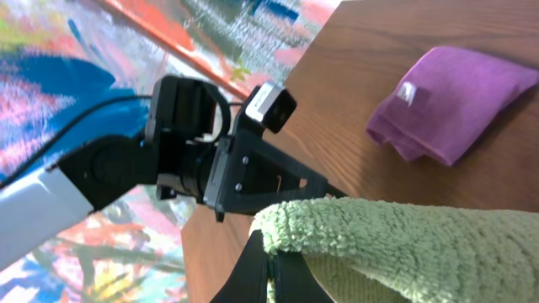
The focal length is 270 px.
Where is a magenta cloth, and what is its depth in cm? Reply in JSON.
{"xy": [468, 82], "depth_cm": 30.6}
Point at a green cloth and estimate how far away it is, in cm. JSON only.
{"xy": [390, 252], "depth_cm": 9.7}
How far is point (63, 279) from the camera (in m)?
1.109
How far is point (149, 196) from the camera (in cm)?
106.2
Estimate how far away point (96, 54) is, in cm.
79.0
